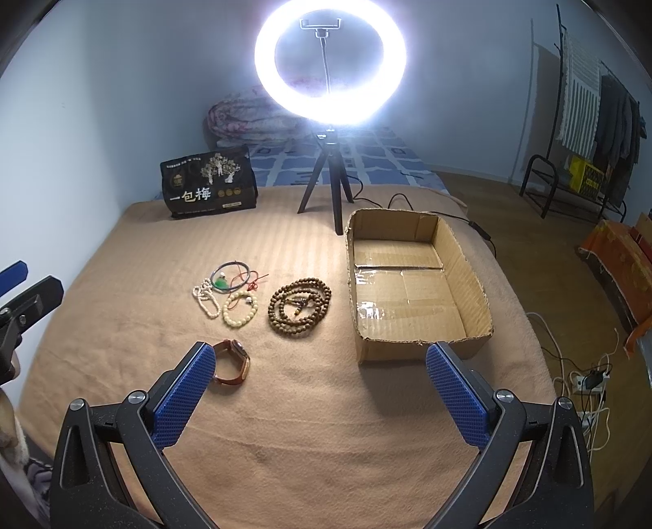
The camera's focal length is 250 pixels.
Which is farther out, the brown bead mala seen at <316, 292> or the watch seen at <234, 348>?
1. the watch
2. the brown bead mala
2. the brown bead mala
Could you tell me the width of the brown bead mala seen at <316, 292>?
1. 9.6 centimetres
2. 4.8 centimetres
1. 9.6 centimetres
How far do you reckon the black bag seen at <218, 180> is from the cardboard box seen at <415, 291>?
1. 24.8 centimetres
2. 48.4 centimetres
2. 48.4 centimetres
Which is nearer in depth, the black bag seen at <218, 180> or the cardboard box seen at <415, 291>?
1. the cardboard box
2. the black bag
1. the cardboard box
